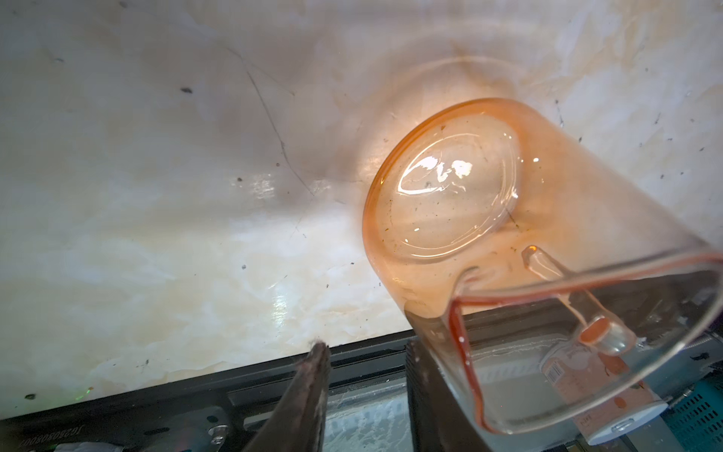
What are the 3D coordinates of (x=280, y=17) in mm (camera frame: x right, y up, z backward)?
(-29, 63, -85)

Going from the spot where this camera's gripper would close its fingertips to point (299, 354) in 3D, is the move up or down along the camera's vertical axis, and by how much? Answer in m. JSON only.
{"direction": "down", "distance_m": 0.044}

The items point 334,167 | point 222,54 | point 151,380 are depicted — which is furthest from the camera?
point 151,380

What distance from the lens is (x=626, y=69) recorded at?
12.5 centimetres

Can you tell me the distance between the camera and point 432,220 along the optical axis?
0.14 meters

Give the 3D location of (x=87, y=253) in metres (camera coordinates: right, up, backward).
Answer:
(-0.124, -0.016, -0.112)

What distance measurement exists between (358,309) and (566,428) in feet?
1.96

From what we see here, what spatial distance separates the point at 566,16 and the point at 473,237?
10.5 centimetres

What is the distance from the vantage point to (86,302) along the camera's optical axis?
12.4 centimetres

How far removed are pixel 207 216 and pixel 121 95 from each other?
50 millimetres

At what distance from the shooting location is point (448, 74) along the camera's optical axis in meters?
0.11

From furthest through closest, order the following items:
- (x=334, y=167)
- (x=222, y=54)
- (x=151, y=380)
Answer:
(x=151, y=380) > (x=334, y=167) > (x=222, y=54)

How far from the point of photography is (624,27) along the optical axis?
11.4 centimetres

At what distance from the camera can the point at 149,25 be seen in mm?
79

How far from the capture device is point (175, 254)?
0.12m

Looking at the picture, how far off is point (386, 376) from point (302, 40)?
0.24 metres

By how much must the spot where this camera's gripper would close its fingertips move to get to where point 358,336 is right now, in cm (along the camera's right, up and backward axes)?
(-0.5, -3.4, -9.6)

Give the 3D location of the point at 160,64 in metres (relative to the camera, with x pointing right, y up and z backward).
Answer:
(-0.069, 0.047, -0.085)

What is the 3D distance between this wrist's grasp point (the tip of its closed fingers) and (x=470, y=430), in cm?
4.4

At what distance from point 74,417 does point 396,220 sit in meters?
0.23

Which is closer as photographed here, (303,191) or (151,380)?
(303,191)

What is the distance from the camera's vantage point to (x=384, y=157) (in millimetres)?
120

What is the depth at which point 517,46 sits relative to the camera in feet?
0.35

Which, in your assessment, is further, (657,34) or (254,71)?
(657,34)

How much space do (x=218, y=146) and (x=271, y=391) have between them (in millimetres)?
183

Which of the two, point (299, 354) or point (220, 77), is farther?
point (299, 354)

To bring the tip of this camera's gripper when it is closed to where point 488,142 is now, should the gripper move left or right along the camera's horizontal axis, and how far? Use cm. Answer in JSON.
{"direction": "right", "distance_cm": 6.2}
